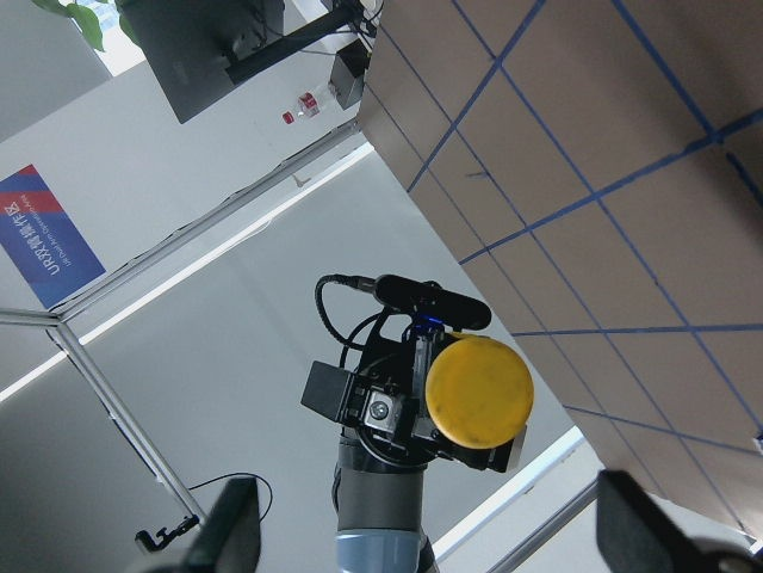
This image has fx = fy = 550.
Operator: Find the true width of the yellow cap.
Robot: 3.9 cm
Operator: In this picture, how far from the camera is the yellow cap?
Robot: 20.1 cm
